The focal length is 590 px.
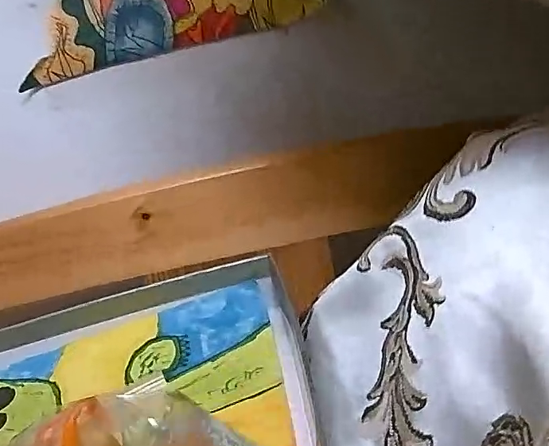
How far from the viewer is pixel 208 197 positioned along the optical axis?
354mm

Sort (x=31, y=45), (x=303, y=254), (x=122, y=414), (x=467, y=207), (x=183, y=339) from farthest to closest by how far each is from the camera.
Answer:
(x=31, y=45)
(x=303, y=254)
(x=183, y=339)
(x=467, y=207)
(x=122, y=414)

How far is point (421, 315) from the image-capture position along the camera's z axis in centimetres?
23.3

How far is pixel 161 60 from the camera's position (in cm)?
40.6

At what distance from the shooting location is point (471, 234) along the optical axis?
0.24 meters

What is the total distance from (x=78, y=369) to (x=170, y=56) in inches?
8.83

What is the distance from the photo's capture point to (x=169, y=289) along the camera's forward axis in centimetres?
34.6

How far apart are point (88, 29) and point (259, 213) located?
18.8cm

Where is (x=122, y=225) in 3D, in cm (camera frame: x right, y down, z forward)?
(-9.2, 0.0, 35.2)

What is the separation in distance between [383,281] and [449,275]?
1.52 inches

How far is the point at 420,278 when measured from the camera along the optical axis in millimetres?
246

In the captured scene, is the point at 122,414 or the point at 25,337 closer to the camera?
the point at 122,414

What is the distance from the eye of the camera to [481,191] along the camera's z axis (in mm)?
248

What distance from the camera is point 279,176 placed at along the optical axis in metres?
0.36

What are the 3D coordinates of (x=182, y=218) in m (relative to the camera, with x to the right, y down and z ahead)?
(-0.055, -0.003, 0.354)

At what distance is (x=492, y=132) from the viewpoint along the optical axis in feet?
0.89

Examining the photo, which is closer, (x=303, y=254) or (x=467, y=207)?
(x=467, y=207)

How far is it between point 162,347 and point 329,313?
4.23 inches

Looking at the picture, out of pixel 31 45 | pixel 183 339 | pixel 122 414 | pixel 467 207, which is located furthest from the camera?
pixel 31 45

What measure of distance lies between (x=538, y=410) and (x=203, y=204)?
0.24 meters

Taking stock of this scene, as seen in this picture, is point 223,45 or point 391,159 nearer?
point 391,159

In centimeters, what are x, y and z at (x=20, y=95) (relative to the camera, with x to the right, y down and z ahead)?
(-18.3, -10.0, 40.1)

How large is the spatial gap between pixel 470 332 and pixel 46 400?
24.2cm
